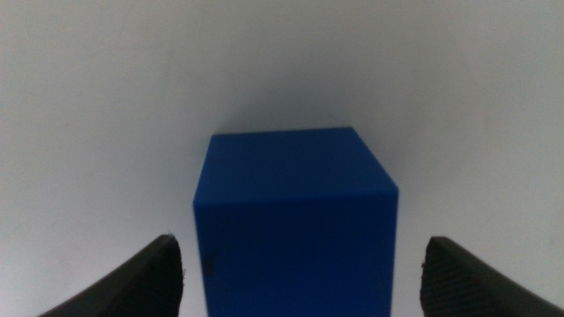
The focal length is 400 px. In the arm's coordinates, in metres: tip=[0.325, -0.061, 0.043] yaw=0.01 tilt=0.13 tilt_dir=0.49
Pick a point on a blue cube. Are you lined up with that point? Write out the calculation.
Blue cube: pixel (295, 202)
Spot straight below the gripper: (300, 267)
Error right in the picture ≈ -0.004 m
Error up in the picture ≈ 0.029 m
Picture right, in the arm's axes = (cos(yaw), sin(yaw)) = (cos(0.01), sin(0.01)) = (1.000, 0.010)
Picture up, in the arm's axes = (-sin(yaw), cos(yaw)) = (-0.010, 1.000)
Move = error right × picture right + error up × picture up = -0.004 × (1.000, 0.010) + 0.029 × (-0.010, 1.000) = (-0.004, 0.029) m
New position = tip + move = (0.325, -0.061) + (-0.004, 0.029) = (0.321, -0.032) m
Distance to move = √((-0.004)² + 0.029²) = 0.029 m
Lined up (within 0.02 m)? 0.029 ≥ 0.02, so no
